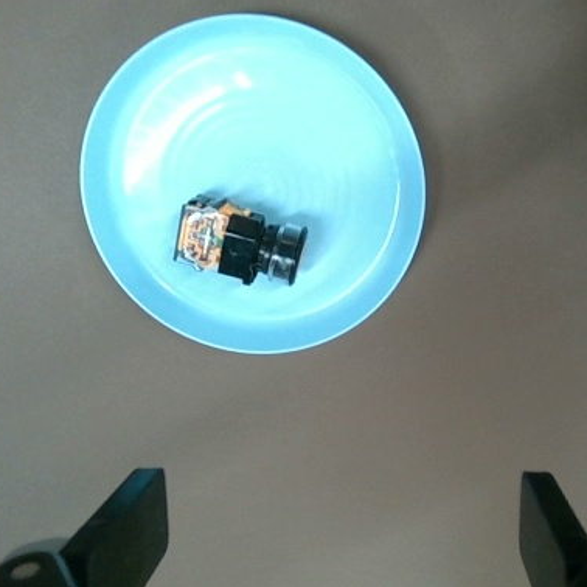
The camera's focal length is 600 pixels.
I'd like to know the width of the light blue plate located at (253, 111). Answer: Around 184 mm
